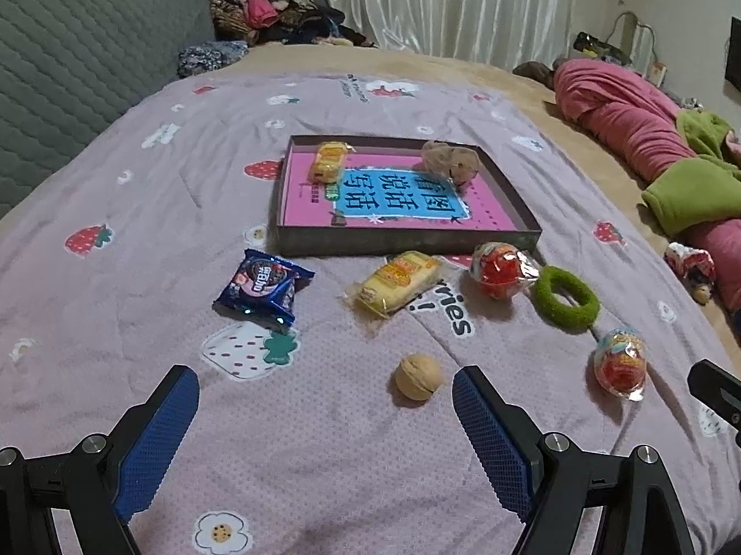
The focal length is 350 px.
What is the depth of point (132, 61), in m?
0.770
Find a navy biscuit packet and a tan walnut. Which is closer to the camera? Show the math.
Navy biscuit packet: pixel (262, 288), depth ≈ 28.9 cm
Tan walnut: pixel (418, 376), depth ≈ 23.2 cm
Comparison: 23.2 < 28.9
Closer: tan walnut
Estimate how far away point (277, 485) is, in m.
0.189
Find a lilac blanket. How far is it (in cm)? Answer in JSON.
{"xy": [106, 339], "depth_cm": 25.8}
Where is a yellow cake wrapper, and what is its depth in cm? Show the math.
Pixel: (394, 281)
Endpoints: (385, 264), (411, 301)
Size in pixels = √((411 - 385)² + (301 - 264)²) = 45 px
True size ≈ 4.0 cm
Depth = focal length · true size / size in pixels = 350 · 4.0 / 45 = 31.1 cm
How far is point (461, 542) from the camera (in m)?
0.156
